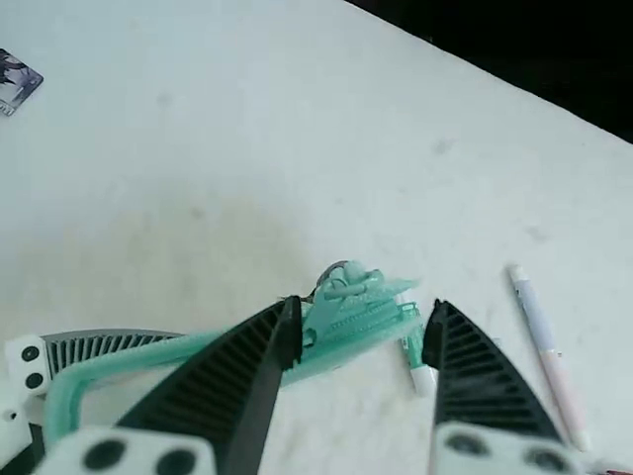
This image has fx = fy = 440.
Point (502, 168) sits 39cm from the camera.
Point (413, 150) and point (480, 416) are 33cm apart.
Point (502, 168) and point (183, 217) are 28cm apart.
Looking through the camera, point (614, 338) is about 35cm away.
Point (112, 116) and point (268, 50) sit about 15cm from each other.
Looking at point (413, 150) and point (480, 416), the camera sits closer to point (480, 416).
